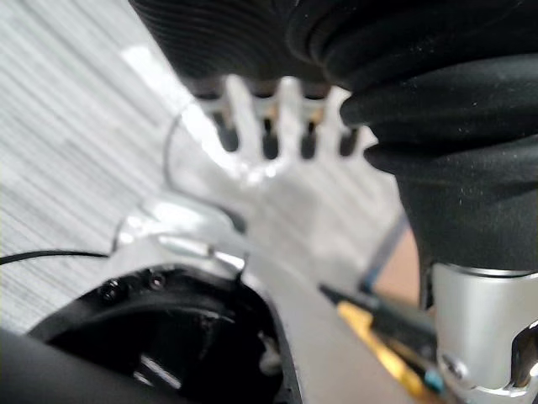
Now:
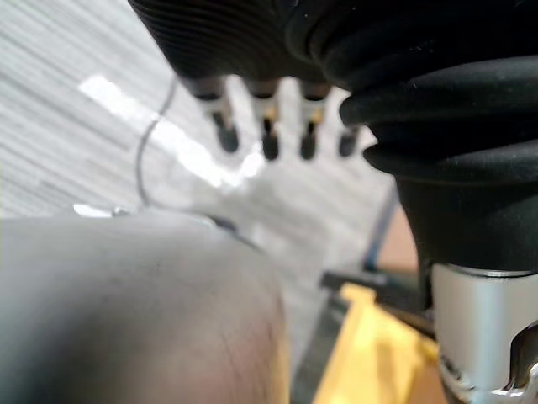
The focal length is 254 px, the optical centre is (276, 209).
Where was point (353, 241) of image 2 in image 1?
[353, 260]
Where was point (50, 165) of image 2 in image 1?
[77, 126]
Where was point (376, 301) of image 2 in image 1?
[371, 325]
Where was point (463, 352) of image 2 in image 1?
on the gripper
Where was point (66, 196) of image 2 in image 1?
[88, 161]
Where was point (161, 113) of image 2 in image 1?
hidden
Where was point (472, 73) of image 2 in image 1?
on the gripper
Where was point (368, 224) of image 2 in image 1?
[371, 246]
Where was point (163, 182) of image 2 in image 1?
[185, 165]
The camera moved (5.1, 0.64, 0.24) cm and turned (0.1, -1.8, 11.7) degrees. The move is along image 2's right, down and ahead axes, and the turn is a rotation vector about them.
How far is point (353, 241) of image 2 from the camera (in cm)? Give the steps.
Match in image 1: (353, 260)
Lens distortion: small
Corrected for the turn = (353, 260) rotated by (-0.1, 1.8, -11.7) degrees = (371, 243)
Shift in x = 371 − 353 = 18 px
Pixels from centre = 371 − 276 = 95 px
Depth = (focal length × move right − pixels from centre × move ahead) / shift = (254 × 5.1 − 95 × 0.24) / 18 = (1295.4 − 22.8) / 18 = 1272.6 / 18 = 70.7 cm
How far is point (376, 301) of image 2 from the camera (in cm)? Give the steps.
Match in image 1: (371, 325)
Lens distortion: small
Corrected for the turn = (371, 325) rotated by (-0.1, 1.8, -11.7) degrees = (402, 304)
Shift in x = 402 − 376 = 26 px
Pixels from centre = 402 − 276 = 126 px
Depth = (focal length × move right − pixels from centre × move ahead) / shift = (254 × 5.1 − 126 × 0.24) / 26 = (1295.4 − 30.24) / 26 = 1265.16 / 26 = 48.7 cm
